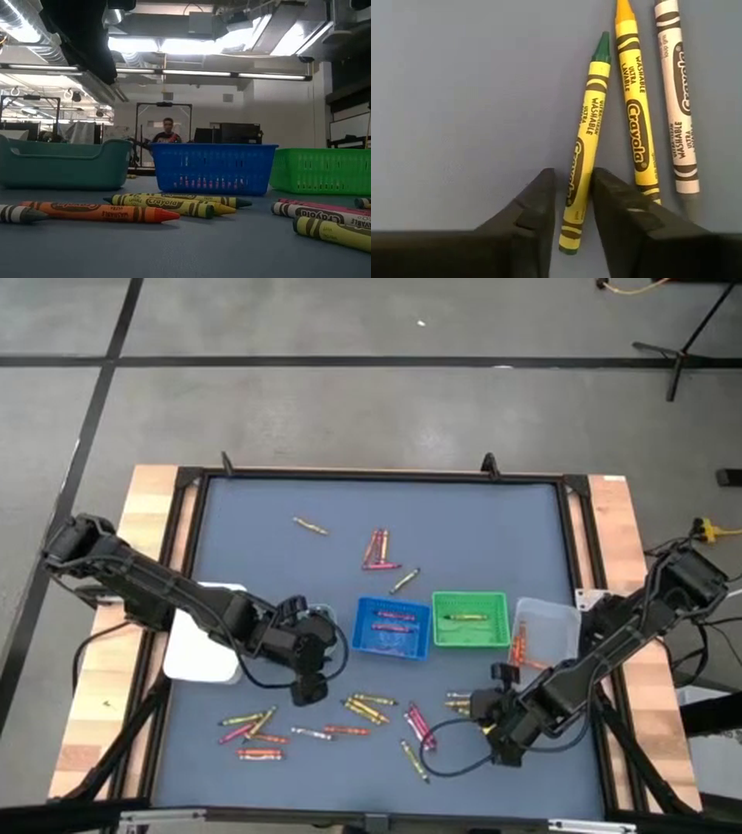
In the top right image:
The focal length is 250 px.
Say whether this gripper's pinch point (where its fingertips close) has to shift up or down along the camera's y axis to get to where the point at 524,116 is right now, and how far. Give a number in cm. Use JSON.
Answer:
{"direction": "up", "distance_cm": 2.8}

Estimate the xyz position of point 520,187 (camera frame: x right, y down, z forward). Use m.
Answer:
(-0.015, 0.021, 0.107)

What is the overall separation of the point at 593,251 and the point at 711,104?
3.08 inches

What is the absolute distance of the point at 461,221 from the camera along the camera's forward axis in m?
0.109

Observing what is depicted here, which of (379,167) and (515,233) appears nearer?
(515,233)

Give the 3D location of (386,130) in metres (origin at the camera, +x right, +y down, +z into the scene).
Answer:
(-0.075, -0.004, 0.108)

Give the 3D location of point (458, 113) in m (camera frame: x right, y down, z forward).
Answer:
(-0.042, -0.011, 0.106)

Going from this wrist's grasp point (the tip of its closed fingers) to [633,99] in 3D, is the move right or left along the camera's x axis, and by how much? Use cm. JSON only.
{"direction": "right", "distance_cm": 2.1}

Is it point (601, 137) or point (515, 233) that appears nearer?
point (515, 233)

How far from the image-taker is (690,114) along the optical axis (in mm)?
97

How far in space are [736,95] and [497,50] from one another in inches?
3.89

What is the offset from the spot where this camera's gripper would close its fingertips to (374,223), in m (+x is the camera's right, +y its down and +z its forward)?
(-0.090, 0.020, 0.001)

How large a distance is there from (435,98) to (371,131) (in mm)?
33

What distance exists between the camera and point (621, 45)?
0.097 m

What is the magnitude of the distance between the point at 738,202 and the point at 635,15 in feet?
0.285

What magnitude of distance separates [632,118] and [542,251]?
60mm

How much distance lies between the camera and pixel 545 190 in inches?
3.13

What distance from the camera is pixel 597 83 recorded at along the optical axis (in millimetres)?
96

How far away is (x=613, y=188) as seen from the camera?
82 millimetres

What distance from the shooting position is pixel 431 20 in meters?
0.105

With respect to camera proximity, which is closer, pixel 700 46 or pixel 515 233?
pixel 515 233

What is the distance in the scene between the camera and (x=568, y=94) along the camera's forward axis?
104mm

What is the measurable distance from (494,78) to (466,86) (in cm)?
1.2

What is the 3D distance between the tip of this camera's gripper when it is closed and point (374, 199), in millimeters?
90

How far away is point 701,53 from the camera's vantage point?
0.101 m
